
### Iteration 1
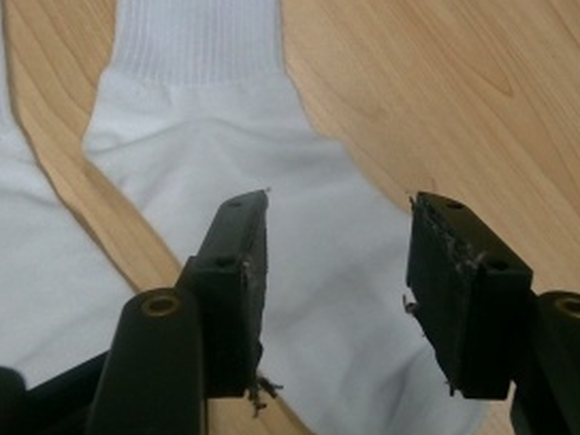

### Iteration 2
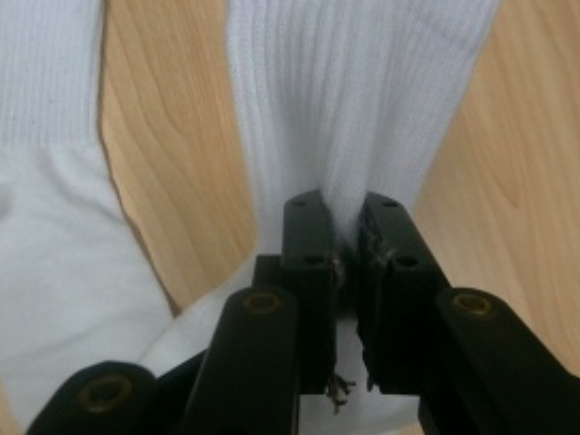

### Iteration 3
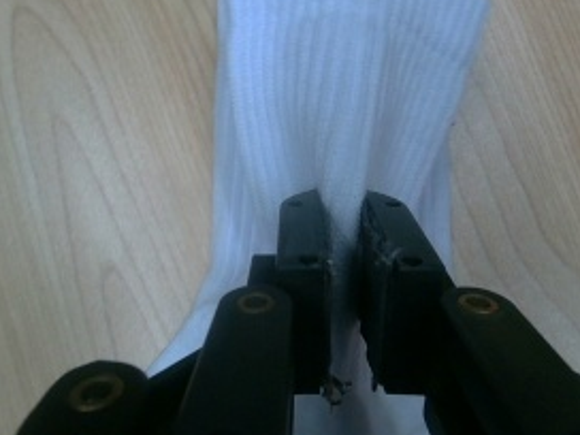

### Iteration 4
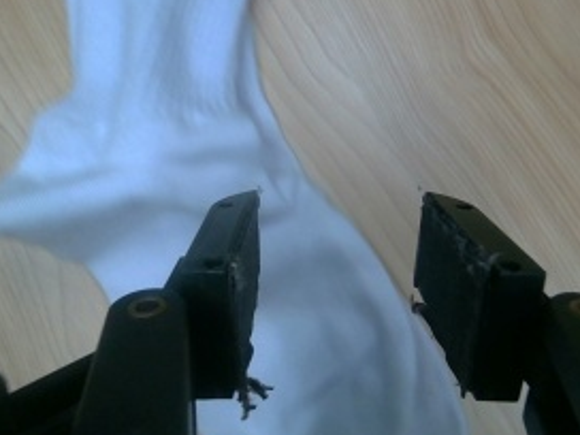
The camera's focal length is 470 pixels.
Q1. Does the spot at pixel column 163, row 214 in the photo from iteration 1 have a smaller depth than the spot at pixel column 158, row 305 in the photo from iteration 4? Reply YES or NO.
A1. NO

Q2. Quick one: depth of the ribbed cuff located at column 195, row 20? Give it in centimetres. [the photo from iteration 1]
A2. 20.2 cm

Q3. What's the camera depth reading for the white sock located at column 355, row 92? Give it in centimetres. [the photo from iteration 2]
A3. 10.9 cm

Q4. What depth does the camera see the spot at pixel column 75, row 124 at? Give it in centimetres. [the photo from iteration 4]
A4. 17.4 cm

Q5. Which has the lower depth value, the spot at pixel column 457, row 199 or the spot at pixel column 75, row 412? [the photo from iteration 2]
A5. the spot at pixel column 75, row 412

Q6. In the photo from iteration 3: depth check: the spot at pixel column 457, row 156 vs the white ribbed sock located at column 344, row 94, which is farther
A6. the spot at pixel column 457, row 156

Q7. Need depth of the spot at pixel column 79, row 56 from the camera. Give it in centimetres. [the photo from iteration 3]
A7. 14.6 cm

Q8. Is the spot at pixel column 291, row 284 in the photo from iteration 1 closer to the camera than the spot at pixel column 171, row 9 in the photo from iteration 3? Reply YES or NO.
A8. NO

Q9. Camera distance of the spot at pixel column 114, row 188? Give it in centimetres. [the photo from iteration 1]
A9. 18.3 cm

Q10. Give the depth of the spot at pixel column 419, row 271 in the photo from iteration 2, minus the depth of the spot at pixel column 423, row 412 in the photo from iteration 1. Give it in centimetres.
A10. -10.6 cm

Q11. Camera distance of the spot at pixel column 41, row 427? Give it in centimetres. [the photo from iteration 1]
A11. 6.1 cm

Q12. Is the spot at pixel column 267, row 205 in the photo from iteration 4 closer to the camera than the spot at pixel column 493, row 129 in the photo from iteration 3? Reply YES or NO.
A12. NO

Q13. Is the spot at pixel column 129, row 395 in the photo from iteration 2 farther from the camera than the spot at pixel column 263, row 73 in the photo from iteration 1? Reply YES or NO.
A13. NO

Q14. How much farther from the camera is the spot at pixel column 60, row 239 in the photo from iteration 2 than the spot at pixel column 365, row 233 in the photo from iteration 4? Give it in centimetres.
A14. 3.1 cm

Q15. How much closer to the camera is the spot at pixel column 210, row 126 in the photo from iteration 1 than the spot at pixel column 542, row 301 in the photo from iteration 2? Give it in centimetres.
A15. 6.3 cm

